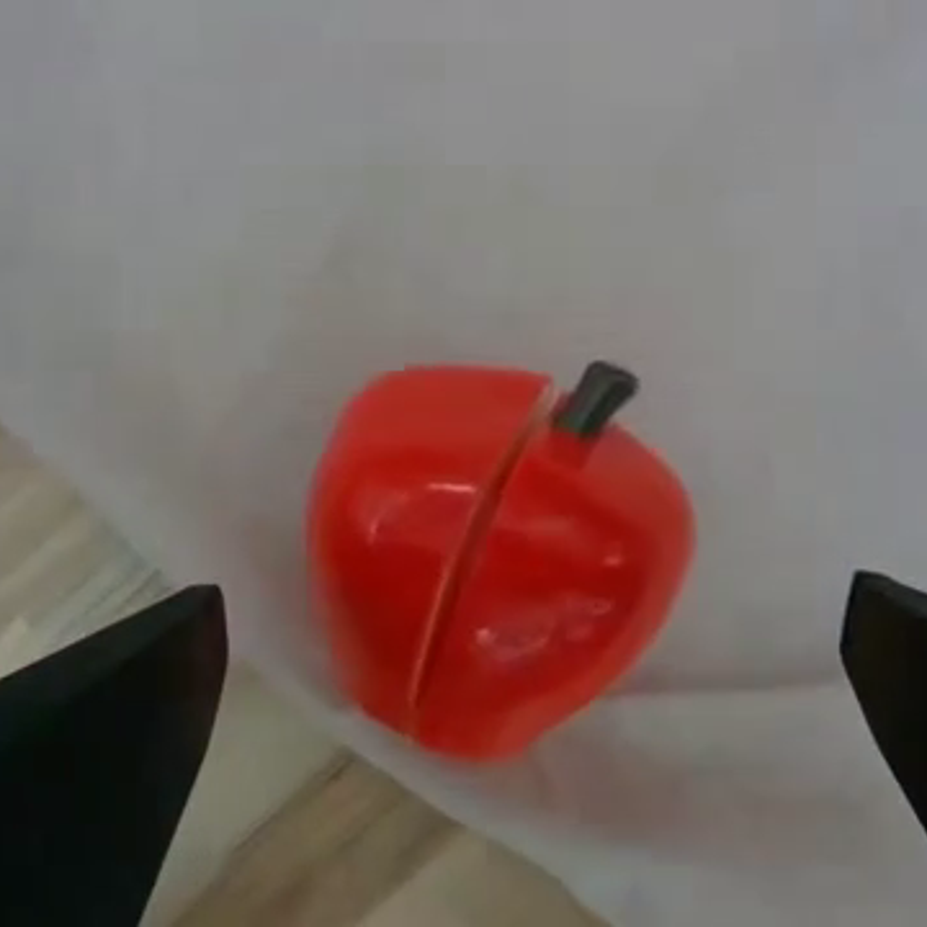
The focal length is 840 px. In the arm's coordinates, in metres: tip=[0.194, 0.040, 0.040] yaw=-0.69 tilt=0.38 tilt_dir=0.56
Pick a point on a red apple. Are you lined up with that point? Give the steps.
Red apple: at (498, 560)
Going straight down, the gripper lands at: (515, 604)
Gap right in the picture ~ -0.003 m
Gap up in the picture ~ 0.007 m
Picture right, in the arm's axes = (cos(yaw), sin(yaw)) = (cos(-0.69), sin(-0.69)) = (0.771, -0.637)
Picture up, in the arm's axes = (-sin(yaw), cos(yaw)) = (0.637, 0.771)
Move = gap right * picture right + gap up * picture up = -0.003 * (0.771, -0.637) + 0.007 * (0.637, 0.771) = (0.002, 0.007) m
Target = tip + move = (0.194, 0.040) + (0.002, 0.007) = (0.196, 0.047) m
Length of the move = sqrt(0.002**2 + 0.007**2) = 0.007 m
Lined up (within 0.02 m)? 0.007 < 0.02, so yes
